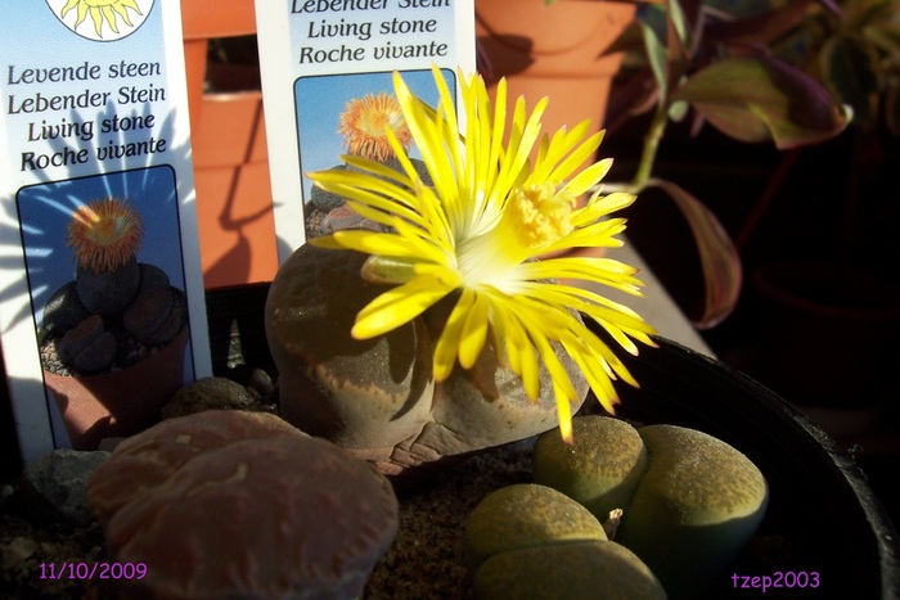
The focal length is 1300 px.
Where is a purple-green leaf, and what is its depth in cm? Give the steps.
Pixel: (764, 102)
Edge pixels: (683, 84), (849, 121)
Apparent span = sqrt((849 - 683)^2 + (121 - 84)^2) = 170 px
Physical span: about 2.9 cm
Distance = focal length * physical span / apparent span = 1300 * 2.9 / 170 = 22.2 cm
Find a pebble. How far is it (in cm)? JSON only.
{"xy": [63, 482], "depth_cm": 16.0}
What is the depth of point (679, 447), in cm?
16.1
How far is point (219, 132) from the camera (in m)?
0.221
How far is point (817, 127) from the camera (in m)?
0.212
